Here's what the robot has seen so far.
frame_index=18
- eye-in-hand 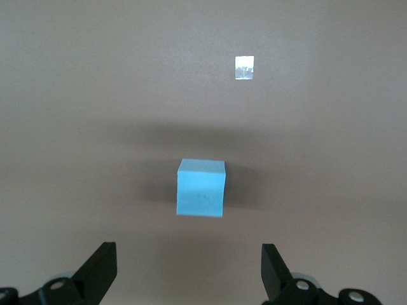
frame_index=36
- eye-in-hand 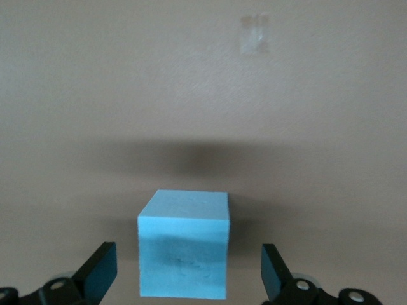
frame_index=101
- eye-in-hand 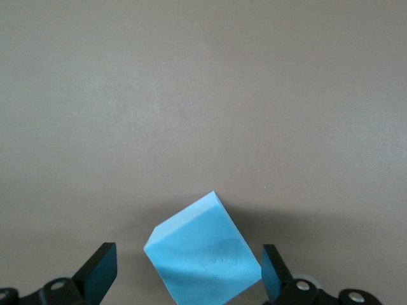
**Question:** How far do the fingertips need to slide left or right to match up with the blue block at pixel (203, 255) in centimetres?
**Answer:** 0.9 centimetres right.

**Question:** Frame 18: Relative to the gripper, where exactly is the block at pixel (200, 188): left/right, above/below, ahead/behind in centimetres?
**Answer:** Head 0.4 centimetres right, 0.9 centimetres up and 13.9 centimetres forward.

